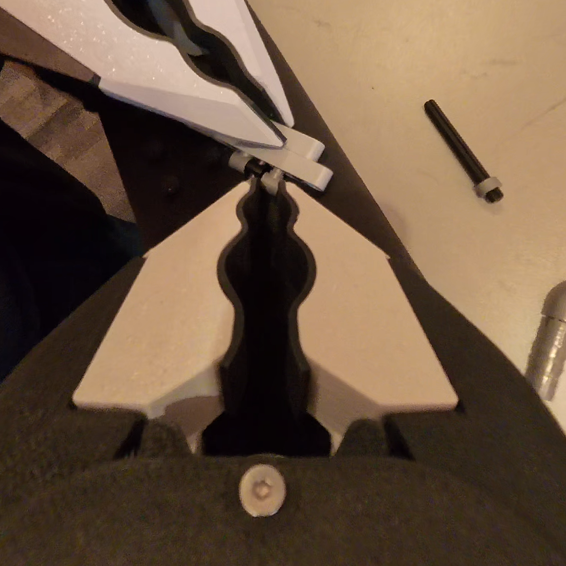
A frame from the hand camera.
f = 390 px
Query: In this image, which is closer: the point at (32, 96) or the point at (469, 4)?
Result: Looks like the point at (469, 4).
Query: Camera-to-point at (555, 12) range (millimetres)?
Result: Around 135 mm.
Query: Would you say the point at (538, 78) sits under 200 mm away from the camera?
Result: Yep
